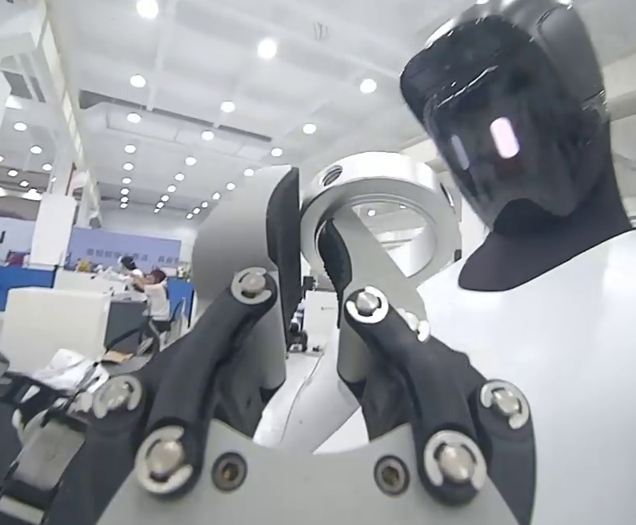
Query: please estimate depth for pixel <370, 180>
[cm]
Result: 11.1 centimetres, roughly.
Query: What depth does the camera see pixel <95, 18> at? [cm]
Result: Maybe 505.4 centimetres.
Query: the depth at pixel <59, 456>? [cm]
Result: Somewhere near 36.6 centimetres.
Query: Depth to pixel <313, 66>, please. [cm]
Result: It's about 569.3 centimetres away.
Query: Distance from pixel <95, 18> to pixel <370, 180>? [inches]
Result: ~274.2 inches
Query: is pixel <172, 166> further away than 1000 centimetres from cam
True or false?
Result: False.
